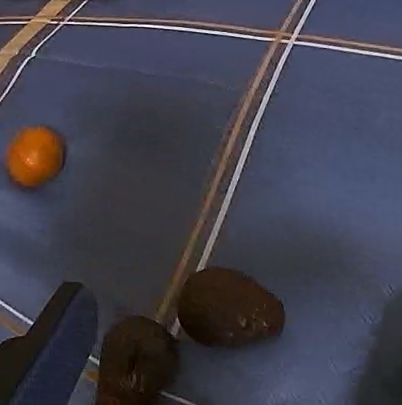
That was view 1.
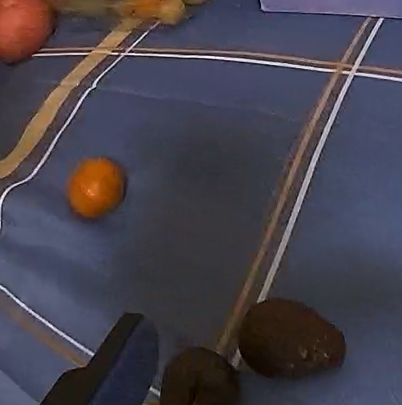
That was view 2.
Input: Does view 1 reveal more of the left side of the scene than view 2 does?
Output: no
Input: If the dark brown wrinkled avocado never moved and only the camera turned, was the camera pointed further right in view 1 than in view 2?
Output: yes
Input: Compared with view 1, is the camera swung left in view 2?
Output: yes
